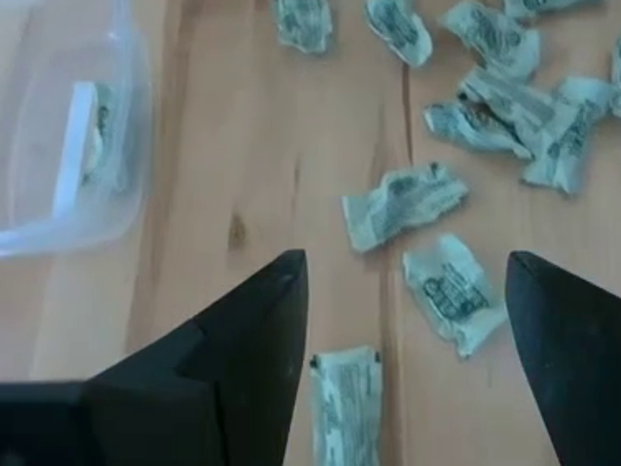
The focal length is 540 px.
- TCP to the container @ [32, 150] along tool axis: 17.6 cm
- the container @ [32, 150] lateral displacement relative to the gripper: left by 18.7 cm
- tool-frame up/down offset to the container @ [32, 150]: down by 2.6 cm
